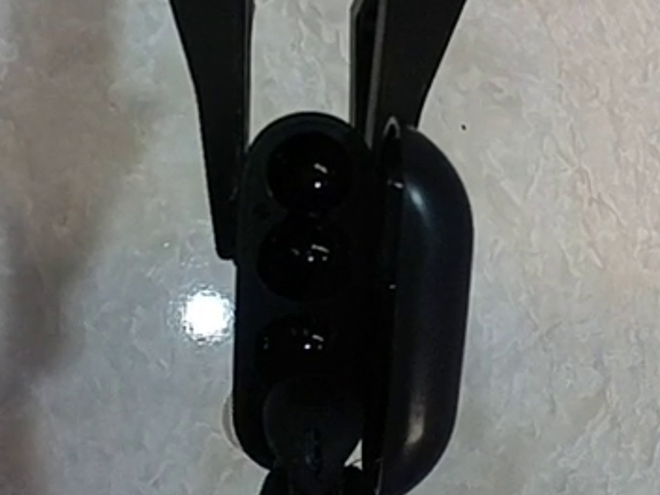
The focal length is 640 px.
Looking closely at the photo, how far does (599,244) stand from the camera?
486mm

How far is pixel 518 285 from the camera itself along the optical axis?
449 millimetres

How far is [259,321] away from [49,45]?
305 mm

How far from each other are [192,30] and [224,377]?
0.917ft

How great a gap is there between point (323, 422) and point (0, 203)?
29.4cm

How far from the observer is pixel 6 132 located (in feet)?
1.070

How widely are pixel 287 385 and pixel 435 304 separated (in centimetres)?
2.6

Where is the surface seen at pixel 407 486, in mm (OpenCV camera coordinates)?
(13, 39, 100)

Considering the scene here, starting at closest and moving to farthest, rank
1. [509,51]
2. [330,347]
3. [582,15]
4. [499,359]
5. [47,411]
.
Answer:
[330,347], [47,411], [499,359], [509,51], [582,15]

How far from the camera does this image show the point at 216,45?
112 millimetres

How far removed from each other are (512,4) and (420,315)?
0.458 m

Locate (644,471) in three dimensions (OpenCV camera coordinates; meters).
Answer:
(0.267, 0.198, 0.485)

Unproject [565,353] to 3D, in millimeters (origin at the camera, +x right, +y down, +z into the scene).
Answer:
(177, 83, 460)

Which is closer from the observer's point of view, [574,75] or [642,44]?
[574,75]

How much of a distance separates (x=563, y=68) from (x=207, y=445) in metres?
0.397

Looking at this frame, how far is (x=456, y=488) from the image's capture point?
413 millimetres

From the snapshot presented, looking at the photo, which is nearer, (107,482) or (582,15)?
(107,482)

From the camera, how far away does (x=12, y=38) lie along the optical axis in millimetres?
331

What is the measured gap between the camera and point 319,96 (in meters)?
0.404

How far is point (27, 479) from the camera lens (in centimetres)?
31.2

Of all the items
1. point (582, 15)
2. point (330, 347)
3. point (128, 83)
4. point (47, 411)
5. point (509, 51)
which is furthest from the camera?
point (582, 15)

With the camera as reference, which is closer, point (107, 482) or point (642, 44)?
point (107, 482)

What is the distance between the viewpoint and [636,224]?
0.507m
